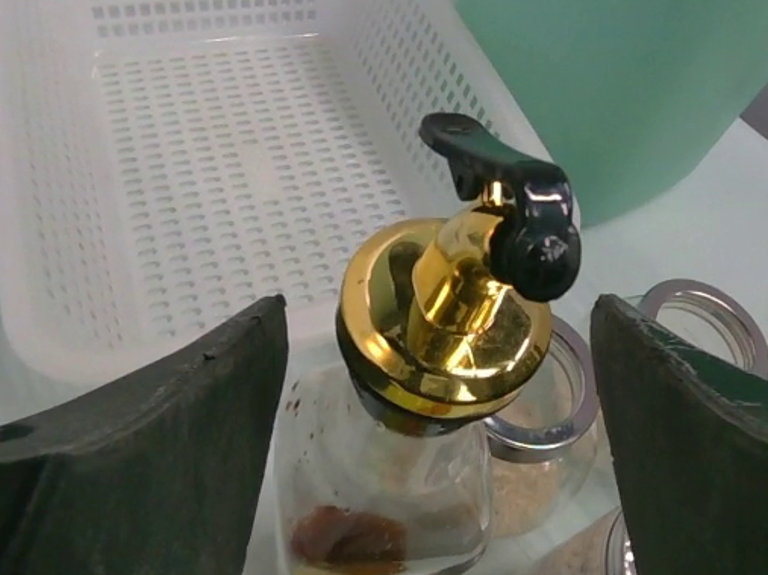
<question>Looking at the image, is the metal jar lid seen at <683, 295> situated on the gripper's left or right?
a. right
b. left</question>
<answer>a. right</answer>
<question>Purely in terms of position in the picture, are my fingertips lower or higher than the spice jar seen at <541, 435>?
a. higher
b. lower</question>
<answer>a. higher</answer>
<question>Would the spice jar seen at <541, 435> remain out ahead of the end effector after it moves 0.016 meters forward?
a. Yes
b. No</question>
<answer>a. Yes</answer>
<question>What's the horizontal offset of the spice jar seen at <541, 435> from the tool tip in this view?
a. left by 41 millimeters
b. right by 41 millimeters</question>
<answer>b. right by 41 millimeters</answer>
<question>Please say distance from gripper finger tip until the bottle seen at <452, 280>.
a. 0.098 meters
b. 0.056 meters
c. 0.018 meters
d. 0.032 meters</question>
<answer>b. 0.056 meters</answer>
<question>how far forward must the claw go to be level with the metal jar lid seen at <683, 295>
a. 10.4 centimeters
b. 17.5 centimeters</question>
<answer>a. 10.4 centimeters</answer>
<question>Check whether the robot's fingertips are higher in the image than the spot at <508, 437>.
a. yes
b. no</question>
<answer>a. yes</answer>
